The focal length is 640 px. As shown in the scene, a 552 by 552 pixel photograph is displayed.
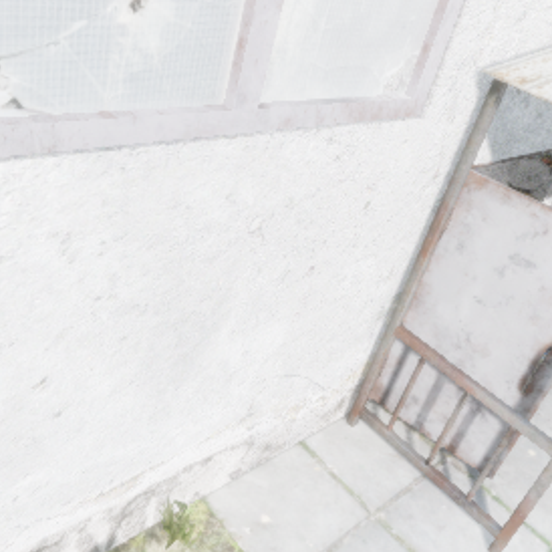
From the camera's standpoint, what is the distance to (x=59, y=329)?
263 cm

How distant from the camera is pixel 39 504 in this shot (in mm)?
3200

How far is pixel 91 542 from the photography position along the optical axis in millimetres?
3757

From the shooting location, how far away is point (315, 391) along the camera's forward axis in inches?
187

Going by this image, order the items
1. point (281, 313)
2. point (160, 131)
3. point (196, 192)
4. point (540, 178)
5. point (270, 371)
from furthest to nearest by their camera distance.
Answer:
point (540, 178) > point (270, 371) > point (281, 313) > point (196, 192) > point (160, 131)

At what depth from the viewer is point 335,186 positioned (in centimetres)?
342

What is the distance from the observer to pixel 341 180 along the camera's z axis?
3.43 metres

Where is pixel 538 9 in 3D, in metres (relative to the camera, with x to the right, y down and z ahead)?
(1.58, -1.60, 3.86)

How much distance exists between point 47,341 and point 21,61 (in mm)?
8933

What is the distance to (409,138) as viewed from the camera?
12.0 feet

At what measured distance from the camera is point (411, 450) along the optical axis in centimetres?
499

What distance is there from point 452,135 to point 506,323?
1470 millimetres

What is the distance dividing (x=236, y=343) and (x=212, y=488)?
55.1 inches

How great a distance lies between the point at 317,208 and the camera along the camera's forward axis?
3.43 m

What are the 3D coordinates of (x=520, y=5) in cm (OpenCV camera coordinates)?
(140, -155, 369)

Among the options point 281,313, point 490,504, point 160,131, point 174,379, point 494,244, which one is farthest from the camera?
point 490,504

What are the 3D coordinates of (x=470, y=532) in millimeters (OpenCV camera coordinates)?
(1432, 1895, 4749)

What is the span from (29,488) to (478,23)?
10.9ft

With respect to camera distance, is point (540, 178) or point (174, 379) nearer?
point (174, 379)

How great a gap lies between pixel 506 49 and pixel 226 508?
11.3 ft

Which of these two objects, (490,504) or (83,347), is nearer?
(83,347)

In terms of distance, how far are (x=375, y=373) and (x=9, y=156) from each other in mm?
3562

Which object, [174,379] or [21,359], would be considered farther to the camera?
[174,379]
